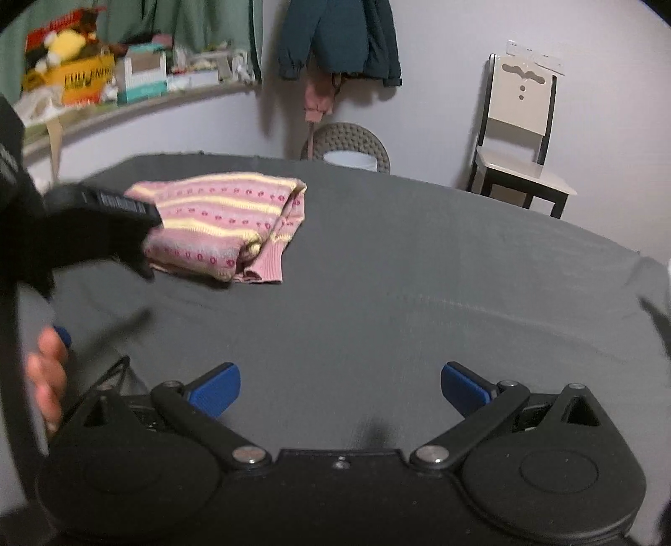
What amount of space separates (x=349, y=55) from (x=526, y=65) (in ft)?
2.914

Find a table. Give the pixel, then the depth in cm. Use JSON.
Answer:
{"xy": [420, 273], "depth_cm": 33.1}

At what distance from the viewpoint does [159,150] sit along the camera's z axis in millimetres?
774

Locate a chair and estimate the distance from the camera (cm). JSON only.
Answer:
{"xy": [520, 126], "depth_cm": 120.1}

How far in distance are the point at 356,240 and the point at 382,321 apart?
0.426 ft

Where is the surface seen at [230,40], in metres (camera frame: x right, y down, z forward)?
(-0.450, -1.019, 0.908)

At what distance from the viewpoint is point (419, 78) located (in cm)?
127.4

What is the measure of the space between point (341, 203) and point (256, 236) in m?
0.197

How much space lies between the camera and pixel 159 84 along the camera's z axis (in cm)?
70.9

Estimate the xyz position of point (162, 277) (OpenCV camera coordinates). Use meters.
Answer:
(-0.188, -0.016, 0.292)

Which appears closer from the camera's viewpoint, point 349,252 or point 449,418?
point 449,418

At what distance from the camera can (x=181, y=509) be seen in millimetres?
39

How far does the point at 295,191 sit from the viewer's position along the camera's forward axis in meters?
0.362

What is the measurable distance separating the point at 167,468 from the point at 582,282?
48.8 cm

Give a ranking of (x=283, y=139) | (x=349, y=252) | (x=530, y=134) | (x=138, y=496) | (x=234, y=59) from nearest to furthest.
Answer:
(x=138, y=496) → (x=349, y=252) → (x=234, y=59) → (x=530, y=134) → (x=283, y=139)

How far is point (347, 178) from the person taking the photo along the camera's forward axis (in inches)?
20.61

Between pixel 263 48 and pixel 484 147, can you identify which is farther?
pixel 484 147

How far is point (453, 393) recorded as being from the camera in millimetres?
117

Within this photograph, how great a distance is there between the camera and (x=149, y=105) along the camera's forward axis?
2.181 ft
